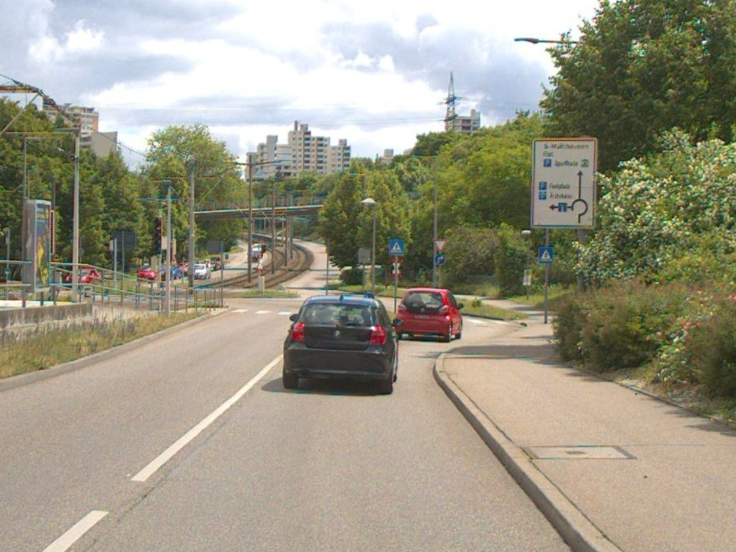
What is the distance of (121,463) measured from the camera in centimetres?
1122

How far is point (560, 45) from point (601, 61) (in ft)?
3.97

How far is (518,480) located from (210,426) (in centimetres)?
445

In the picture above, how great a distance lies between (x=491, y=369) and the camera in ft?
79.1

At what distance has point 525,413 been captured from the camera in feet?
52.7

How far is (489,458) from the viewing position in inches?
501

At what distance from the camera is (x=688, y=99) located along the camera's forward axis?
3196 cm

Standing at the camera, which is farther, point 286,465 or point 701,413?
point 701,413

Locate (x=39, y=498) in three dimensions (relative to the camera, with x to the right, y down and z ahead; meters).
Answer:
(-2.37, 1.54, 9.27)

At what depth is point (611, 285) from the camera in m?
25.8

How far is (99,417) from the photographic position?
48.9ft

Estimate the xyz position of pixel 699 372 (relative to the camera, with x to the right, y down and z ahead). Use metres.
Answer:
(4.44, 1.25, 18.14)

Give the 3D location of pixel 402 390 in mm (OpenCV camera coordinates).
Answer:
(529, 1731, 20883)

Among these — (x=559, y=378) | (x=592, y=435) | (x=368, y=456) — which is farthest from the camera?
(x=559, y=378)

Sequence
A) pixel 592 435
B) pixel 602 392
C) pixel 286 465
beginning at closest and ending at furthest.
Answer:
pixel 286 465 → pixel 592 435 → pixel 602 392

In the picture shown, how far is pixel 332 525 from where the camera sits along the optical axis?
28.8 ft

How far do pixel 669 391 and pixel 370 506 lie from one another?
9.71 meters

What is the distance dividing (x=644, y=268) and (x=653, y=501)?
57.4 feet

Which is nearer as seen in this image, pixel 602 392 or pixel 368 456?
pixel 368 456

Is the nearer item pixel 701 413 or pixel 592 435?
pixel 592 435

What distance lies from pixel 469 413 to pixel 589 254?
1182cm

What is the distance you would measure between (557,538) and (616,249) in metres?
19.7

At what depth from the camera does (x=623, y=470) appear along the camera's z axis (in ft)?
36.8
